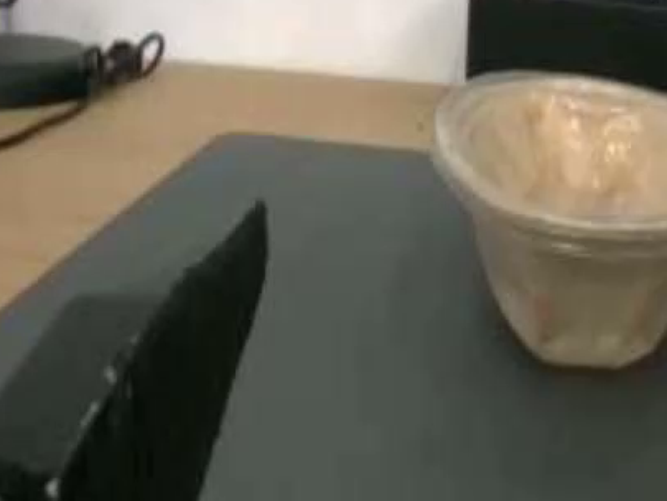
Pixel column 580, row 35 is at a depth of 0.630 meters.
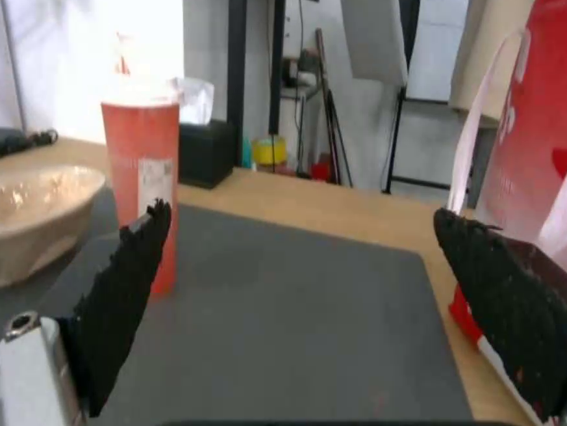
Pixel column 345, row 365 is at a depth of 0.349 meters.
